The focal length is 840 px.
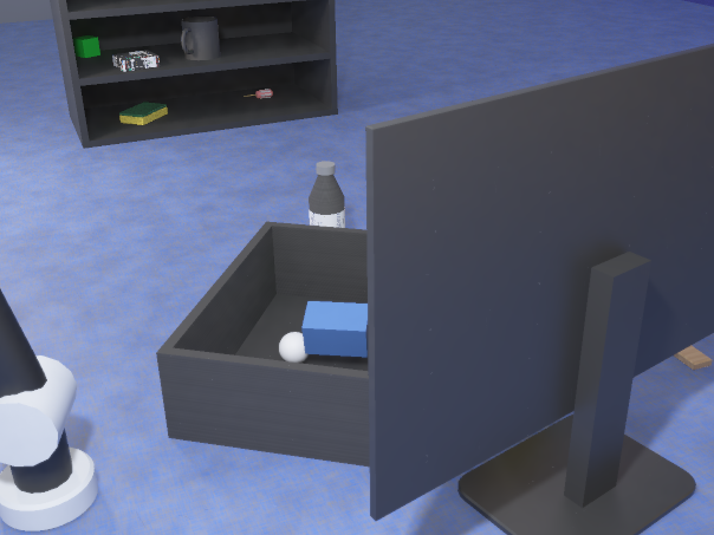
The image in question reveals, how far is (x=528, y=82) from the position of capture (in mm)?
2481

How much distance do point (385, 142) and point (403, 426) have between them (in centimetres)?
24.7

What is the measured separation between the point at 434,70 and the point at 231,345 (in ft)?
5.612

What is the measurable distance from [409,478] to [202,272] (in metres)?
0.762

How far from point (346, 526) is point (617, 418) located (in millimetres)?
298

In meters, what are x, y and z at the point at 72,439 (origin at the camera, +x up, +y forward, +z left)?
(-0.206, 1.000, 0.339)

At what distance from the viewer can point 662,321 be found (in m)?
0.886

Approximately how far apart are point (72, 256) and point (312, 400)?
2.332 ft

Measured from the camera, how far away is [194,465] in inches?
37.56

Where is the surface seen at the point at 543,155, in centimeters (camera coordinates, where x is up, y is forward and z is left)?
(9.0, 67.0, -14.9)

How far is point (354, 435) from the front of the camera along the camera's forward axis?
3.058ft

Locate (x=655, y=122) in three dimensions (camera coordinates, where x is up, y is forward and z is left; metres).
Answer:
(0.130, 0.748, -0.267)

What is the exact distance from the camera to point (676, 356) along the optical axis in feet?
3.716

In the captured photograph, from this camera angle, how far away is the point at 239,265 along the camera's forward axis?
3.751ft

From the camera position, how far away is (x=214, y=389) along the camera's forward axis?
3.117 ft

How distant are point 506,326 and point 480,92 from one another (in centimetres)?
176.3

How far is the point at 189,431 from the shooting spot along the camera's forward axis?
98.8cm

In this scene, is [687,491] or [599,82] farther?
[687,491]

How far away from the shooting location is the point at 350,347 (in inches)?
42.87
